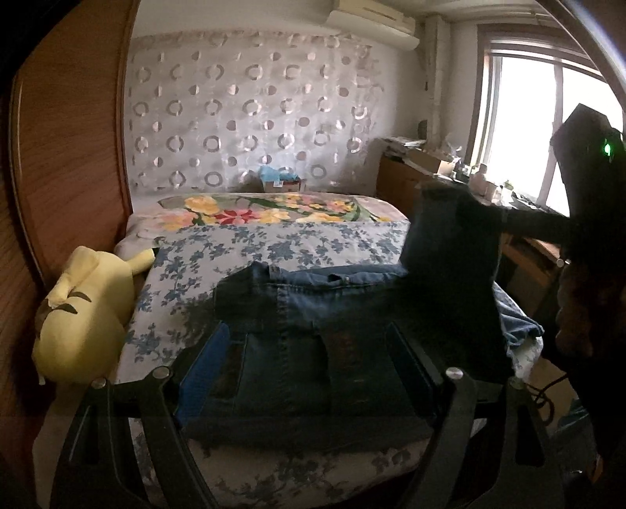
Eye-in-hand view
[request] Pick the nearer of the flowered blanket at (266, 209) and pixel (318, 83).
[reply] The flowered blanket at (266, 209).
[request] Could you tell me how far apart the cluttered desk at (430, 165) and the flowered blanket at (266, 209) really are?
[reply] Approximately 1.43 m.
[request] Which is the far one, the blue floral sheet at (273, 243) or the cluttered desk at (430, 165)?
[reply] The cluttered desk.
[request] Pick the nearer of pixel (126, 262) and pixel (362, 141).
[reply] Pixel (126, 262).
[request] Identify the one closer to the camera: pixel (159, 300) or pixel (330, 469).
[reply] Pixel (330, 469).
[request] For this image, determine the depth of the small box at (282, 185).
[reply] Approximately 1.95 m.
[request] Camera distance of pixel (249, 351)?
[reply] Approximately 0.24 m.
